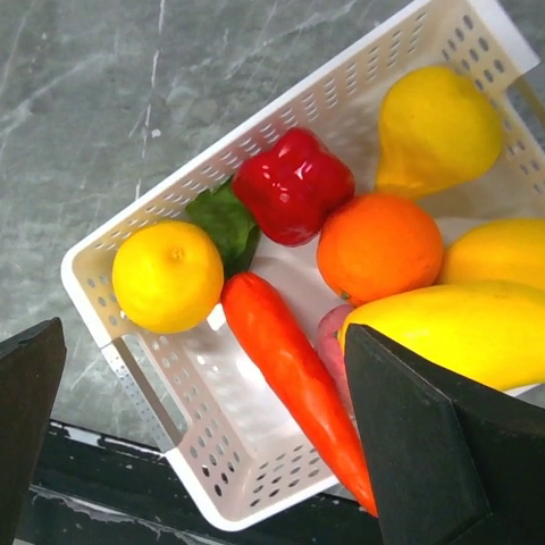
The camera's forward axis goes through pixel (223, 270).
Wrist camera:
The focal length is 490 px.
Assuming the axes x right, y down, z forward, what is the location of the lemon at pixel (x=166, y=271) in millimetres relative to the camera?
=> (-36, 1, 309)
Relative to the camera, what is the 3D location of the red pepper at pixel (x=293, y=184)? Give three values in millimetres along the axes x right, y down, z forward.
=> (40, -49, 281)
